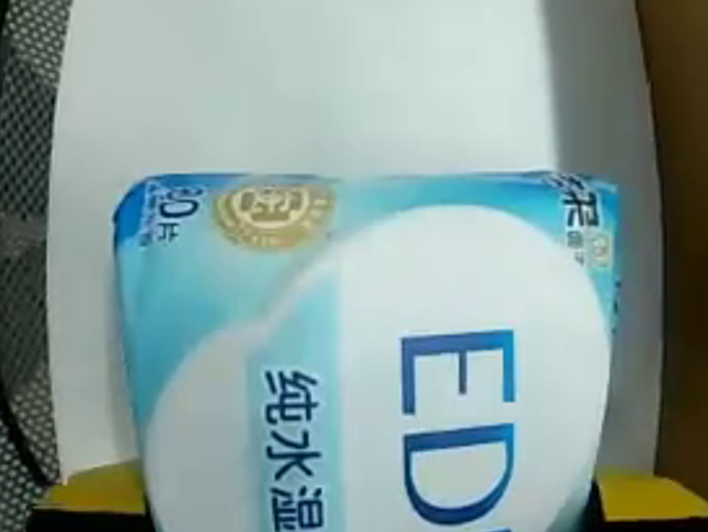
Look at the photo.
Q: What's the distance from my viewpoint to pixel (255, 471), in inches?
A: Looks like 2.9 in.
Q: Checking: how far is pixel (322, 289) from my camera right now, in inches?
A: Depth: 3.0 in.
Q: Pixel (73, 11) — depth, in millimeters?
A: 126 mm.
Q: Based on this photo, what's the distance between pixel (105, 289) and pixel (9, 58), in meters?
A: Estimated: 0.076 m.
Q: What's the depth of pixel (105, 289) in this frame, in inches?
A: It's 5.0 in away.
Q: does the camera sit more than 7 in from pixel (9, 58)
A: No.
